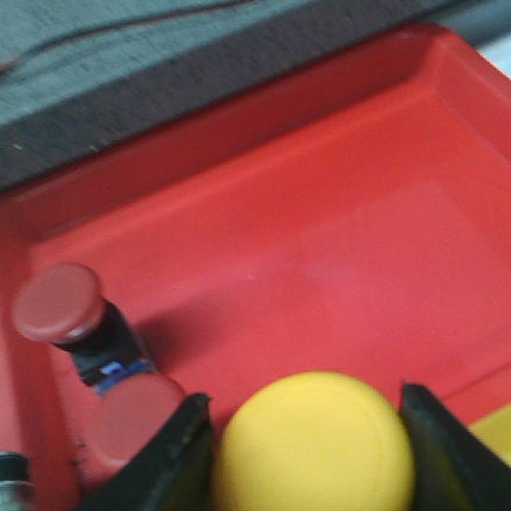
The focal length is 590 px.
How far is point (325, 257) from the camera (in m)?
0.341
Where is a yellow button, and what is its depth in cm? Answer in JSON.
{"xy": [313, 479], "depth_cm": 9.7}
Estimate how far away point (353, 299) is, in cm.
32.1
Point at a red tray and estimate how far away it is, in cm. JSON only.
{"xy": [380, 216], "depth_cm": 35.1}
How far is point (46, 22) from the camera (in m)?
0.356
